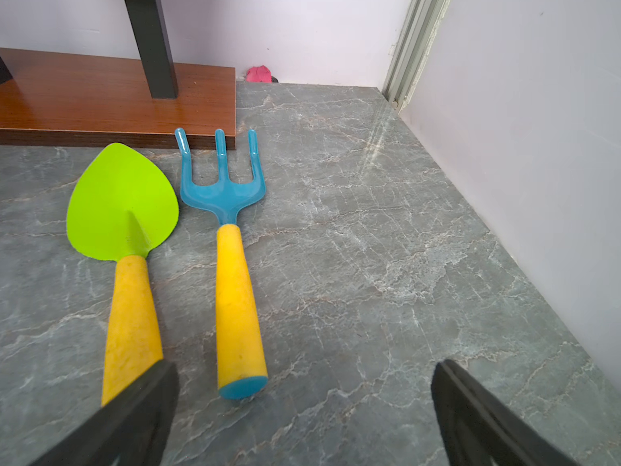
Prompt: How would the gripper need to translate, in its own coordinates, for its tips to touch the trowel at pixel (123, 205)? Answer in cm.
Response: Head 13.7cm left, 0.8cm up and 12.8cm forward.

